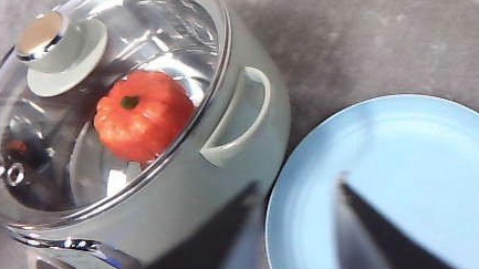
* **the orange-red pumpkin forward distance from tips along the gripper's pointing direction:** 0.250 meters
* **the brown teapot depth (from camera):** Not in the image
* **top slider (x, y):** No top slider visible
